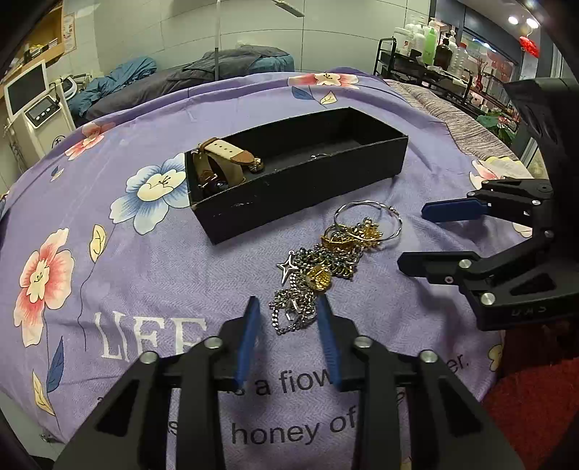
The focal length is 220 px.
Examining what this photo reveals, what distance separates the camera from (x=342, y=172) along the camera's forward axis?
169 mm

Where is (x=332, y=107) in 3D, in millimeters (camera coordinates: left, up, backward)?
(-73, 228, -313)

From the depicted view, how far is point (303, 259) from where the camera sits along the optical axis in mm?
151

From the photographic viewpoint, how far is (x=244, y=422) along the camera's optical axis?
90 mm

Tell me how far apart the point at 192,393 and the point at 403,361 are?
7.5 centimetres

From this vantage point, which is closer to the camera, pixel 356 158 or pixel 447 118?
pixel 356 158

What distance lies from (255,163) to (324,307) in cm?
16.0

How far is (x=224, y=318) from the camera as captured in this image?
130 mm

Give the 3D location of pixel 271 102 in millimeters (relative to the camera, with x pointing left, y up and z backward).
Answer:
(33, 259, -344)

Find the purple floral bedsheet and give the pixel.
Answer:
[144, 274]

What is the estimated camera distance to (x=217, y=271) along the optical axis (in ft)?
0.495

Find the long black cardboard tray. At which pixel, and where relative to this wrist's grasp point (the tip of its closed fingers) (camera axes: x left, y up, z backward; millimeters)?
[300,195], offset (-9, 73, -37)

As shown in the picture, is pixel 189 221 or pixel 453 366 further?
pixel 189 221

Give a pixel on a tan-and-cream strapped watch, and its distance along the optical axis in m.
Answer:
(220, 162), 0.153 m

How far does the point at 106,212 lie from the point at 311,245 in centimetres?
24.2

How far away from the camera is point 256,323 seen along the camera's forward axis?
10.3cm

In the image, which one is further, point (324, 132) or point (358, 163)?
point (324, 132)

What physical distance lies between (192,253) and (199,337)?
67mm

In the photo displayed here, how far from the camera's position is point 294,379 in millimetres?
108

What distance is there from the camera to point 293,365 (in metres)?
0.113
